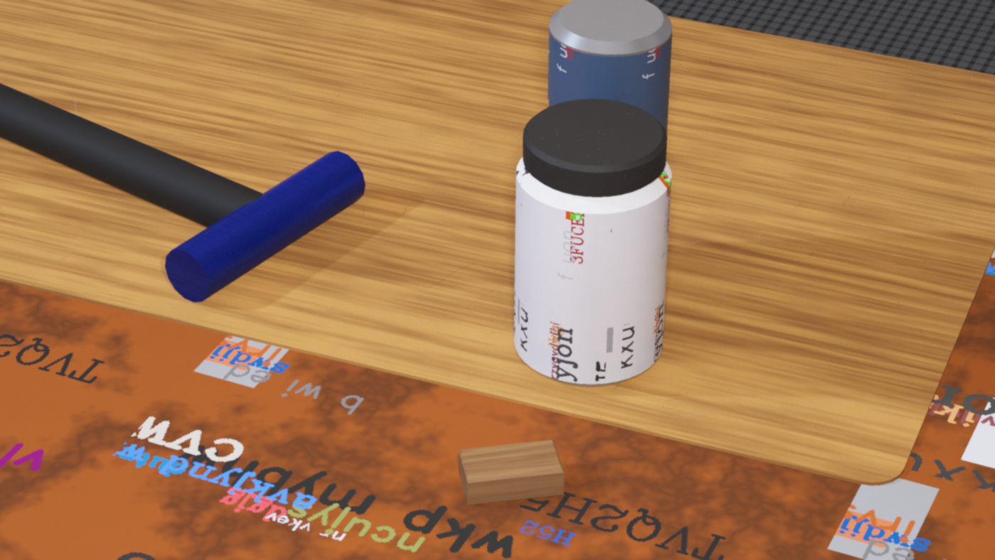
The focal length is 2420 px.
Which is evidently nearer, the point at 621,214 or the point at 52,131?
the point at 621,214

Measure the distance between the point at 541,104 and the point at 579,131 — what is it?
0.818ft

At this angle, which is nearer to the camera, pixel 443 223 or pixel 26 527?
pixel 26 527

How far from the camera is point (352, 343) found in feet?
3.51

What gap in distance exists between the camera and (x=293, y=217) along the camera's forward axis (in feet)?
3.68

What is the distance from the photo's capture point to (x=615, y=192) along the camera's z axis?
0.99 meters

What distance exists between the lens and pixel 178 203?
44.90 inches

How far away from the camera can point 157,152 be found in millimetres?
1157

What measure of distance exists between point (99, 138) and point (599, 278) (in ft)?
0.96

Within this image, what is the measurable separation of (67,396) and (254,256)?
0.12 metres

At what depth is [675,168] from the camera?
3.931ft

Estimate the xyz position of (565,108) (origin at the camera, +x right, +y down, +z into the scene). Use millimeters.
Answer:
(29, -72, 1020)

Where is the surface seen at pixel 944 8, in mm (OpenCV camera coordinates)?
(517, -315, 2805)

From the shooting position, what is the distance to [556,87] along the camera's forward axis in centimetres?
104.5

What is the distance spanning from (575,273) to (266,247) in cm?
17.3

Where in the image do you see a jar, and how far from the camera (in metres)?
(591,241), 0.995 metres

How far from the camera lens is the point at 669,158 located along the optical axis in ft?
3.96
